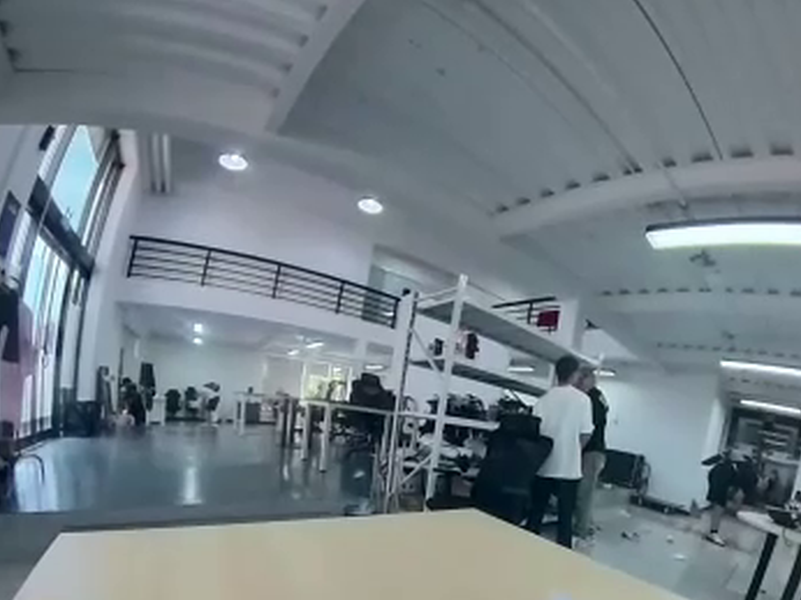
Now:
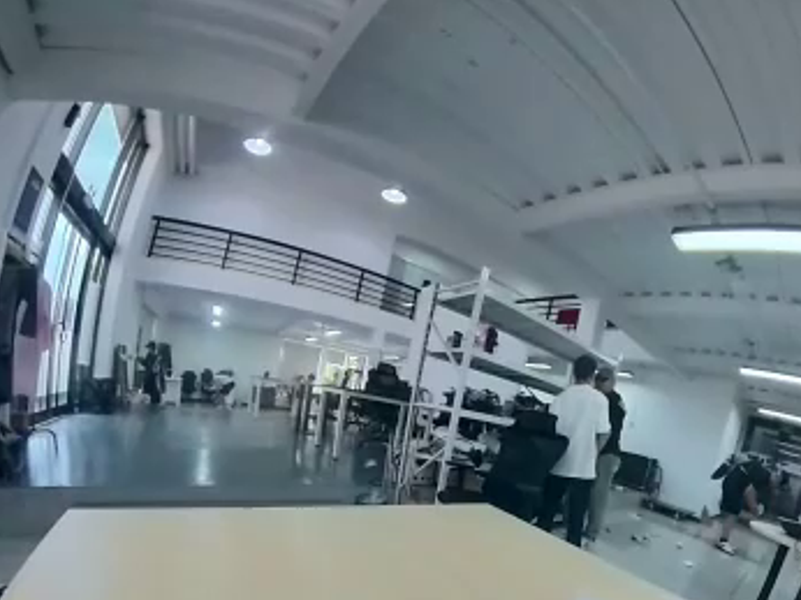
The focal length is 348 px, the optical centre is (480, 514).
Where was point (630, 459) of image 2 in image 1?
[617, 457]
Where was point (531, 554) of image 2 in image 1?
[521, 556]
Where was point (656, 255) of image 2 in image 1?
[631, 254]
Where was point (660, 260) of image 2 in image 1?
[636, 258]
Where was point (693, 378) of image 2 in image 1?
[674, 373]
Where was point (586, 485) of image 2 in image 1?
[573, 485]
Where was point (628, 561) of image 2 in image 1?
[619, 558]
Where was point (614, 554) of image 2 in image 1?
[605, 552]
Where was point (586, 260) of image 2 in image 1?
[563, 262]
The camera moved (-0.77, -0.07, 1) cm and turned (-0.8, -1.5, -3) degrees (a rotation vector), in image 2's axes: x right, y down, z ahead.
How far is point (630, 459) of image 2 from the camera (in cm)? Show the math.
In image 1: (617, 457)
Lens distortion: too large to triangulate
Depth: about 526.5 cm
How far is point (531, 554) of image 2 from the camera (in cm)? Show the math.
In image 1: (521, 556)
Lens distortion: small
Corrected for the turn = (521, 556) rotated by (0.8, 1.5, 3) degrees = (528, 554)
Shift in x = 528 - 531 = -3 px, too small to triangulate
Depth: about 71.8 cm
